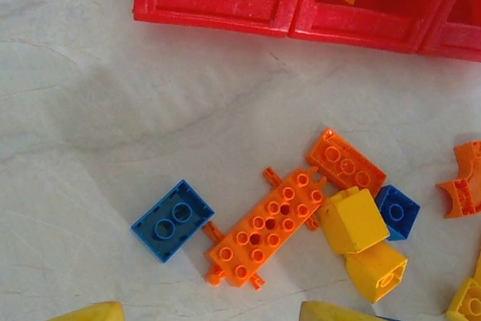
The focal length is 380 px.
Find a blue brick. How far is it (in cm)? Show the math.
Location: (180, 213)
Opposite edges: (147, 245), (199, 195)
Span in pixels = sqrt((199 - 147)^2 + (245 - 195)^2) = 72 px
Real span ≈ 4.7 cm
Depth = focal length * real span / span in pixels = 380 * 4.7 / 72 = 24.8 cm
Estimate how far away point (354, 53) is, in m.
0.343
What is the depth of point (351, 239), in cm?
26.6
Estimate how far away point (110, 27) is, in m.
0.290
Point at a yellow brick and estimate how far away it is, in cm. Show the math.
Location: (350, 218)
Opposite edges: (337, 194), (364, 248)
Span in pixels = sqrt((364 - 337)^2 + (248 - 194)^2) = 60 px
Real span ≈ 4.2 cm
Depth = focal length * real span / span in pixels = 380 * 4.2 / 60 = 26.6 cm
